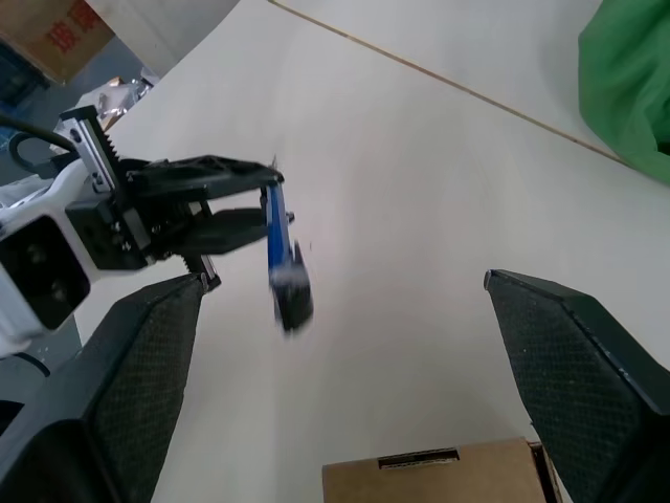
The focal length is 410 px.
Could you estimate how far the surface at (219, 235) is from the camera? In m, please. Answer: 0.188 metres
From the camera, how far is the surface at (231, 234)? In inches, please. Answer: 7.3 inches
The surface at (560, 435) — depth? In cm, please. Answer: 7.2 centimetres
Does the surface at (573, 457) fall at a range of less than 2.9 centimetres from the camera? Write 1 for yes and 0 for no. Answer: 0
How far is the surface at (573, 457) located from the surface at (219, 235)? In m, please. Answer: 0.156 metres
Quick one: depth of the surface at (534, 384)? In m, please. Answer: 0.080 metres
